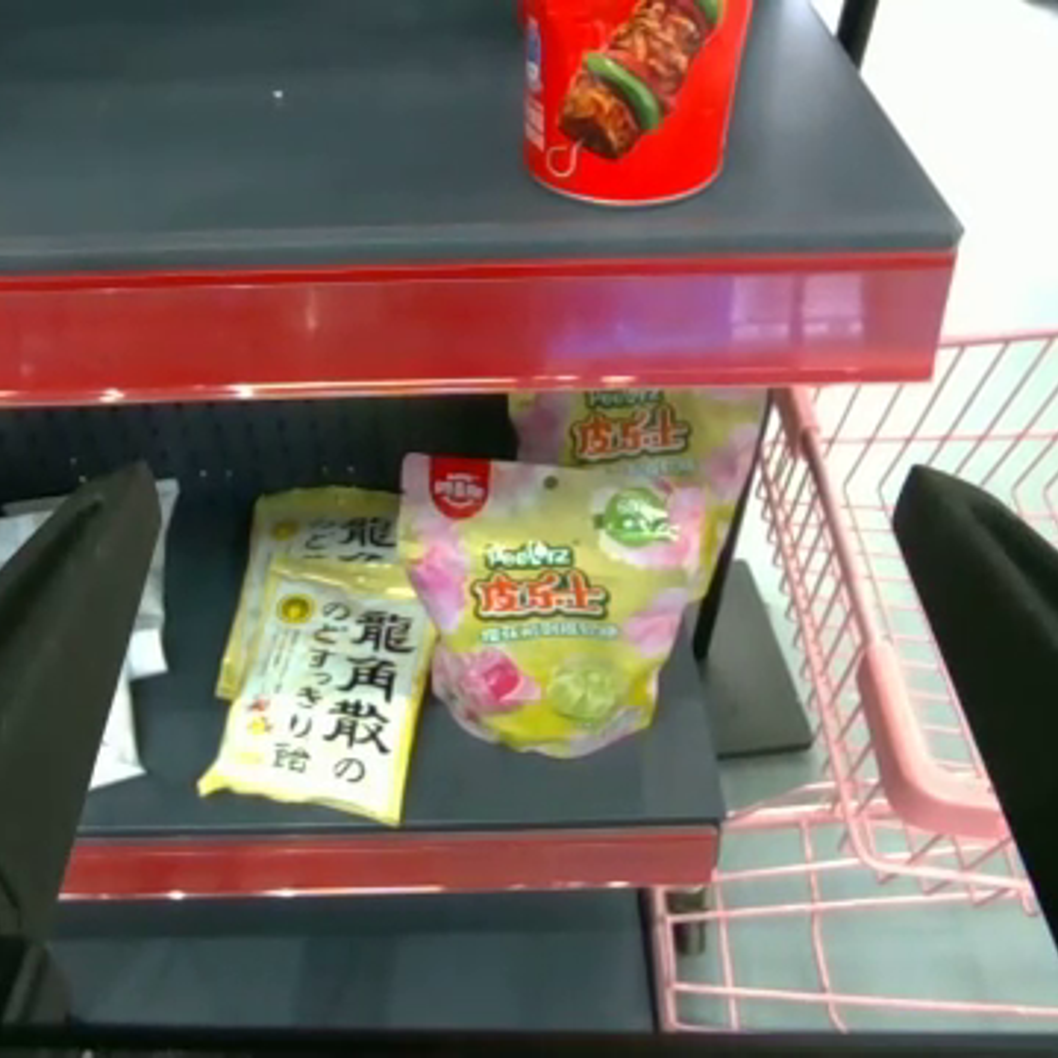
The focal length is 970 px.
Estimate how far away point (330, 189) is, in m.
0.320
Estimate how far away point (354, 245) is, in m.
0.296
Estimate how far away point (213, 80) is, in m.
0.392
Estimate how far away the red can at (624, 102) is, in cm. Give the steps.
True size ≈ 6.1 cm
Opposite edges: (527, 102), (730, 102)
Apparent size = 730 - 527 = 203 px
Distance from the camera = focal length · true size / apparent size = 970 · 6.1 / 203 = 29.1 cm
